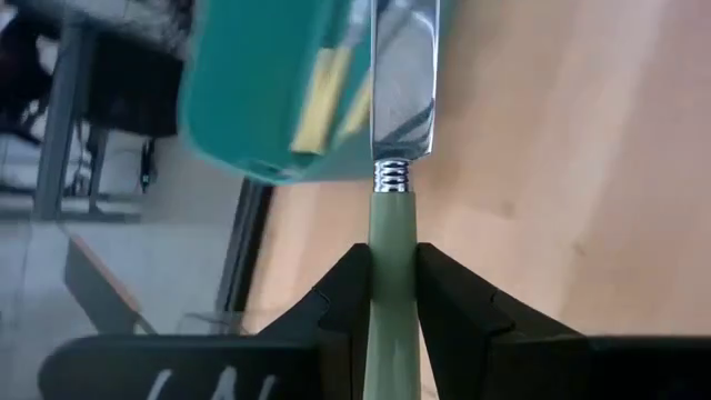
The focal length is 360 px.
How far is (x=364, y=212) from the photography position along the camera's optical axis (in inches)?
13.68

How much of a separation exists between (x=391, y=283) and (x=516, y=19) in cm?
26.7

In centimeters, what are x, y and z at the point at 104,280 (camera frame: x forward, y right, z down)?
(272.4, -193.6, 58.7)

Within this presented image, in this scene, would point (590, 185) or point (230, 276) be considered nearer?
point (590, 185)

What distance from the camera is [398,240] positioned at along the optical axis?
0.11 meters

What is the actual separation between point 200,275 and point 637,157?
2.21m

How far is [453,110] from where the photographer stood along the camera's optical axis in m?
0.30

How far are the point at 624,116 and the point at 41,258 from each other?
4091 millimetres

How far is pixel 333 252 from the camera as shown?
36.5cm

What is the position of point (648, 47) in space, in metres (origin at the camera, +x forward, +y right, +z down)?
(0.228, 0.186, -0.100)

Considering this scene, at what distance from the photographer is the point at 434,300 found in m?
0.08

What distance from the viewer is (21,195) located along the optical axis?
2487 millimetres

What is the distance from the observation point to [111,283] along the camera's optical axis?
8.787 ft

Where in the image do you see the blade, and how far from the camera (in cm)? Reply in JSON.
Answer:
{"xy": [401, 77], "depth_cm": 11.5}

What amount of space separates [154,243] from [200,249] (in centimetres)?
57.2

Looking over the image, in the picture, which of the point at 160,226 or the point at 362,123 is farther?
the point at 160,226

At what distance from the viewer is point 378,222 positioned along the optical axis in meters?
0.11

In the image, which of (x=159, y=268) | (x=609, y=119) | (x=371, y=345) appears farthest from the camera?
(x=159, y=268)
